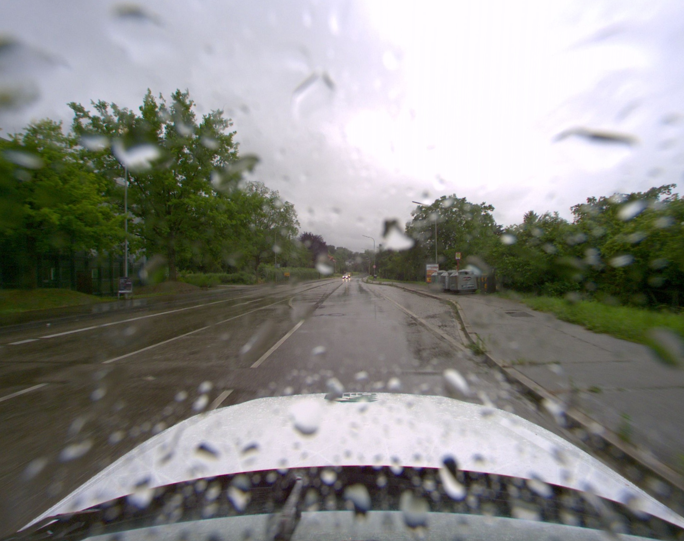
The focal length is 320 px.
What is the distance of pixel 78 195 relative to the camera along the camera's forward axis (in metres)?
14.5

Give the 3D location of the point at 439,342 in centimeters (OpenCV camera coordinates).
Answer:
(218, 159, 708)

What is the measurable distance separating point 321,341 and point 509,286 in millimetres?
16474

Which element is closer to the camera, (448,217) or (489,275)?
(489,275)

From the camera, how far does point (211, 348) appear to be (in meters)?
6.63

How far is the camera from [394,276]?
2411 inches

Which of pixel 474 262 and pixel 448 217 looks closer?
pixel 474 262

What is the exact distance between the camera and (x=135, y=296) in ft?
67.1

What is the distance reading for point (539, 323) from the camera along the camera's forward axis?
27.4 ft

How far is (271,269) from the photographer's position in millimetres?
48761

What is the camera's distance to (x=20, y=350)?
668 centimetres

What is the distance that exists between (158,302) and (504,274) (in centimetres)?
1916

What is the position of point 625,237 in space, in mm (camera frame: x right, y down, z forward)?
(12258, -1430, 13567)

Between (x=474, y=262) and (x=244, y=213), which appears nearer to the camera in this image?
(x=244, y=213)

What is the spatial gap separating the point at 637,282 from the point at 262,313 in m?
15.8

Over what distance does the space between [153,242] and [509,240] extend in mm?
25851

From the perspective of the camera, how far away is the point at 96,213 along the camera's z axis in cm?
1663

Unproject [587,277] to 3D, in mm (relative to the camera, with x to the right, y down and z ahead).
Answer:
(13159, 380, 16826)

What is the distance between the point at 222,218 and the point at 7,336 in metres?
14.8

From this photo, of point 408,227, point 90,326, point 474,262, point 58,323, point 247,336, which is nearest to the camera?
point 247,336

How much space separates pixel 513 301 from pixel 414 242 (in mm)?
31031

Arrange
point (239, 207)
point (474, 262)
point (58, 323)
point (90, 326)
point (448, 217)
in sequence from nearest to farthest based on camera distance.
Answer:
1. point (90, 326)
2. point (58, 323)
3. point (239, 207)
4. point (474, 262)
5. point (448, 217)

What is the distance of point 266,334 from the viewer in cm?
809
